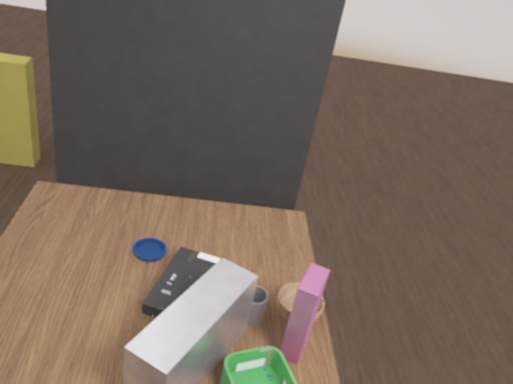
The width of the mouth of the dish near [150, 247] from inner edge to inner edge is 1.7 inches.
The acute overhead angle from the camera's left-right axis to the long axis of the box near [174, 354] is 60 degrees.
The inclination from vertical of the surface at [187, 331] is 90 degrees.
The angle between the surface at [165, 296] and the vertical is 90 degrees.
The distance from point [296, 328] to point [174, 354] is 6.8 inches.
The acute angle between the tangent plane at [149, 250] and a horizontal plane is 1 degree.
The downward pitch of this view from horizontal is 32 degrees.
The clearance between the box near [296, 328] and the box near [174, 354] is 2.2 inches.
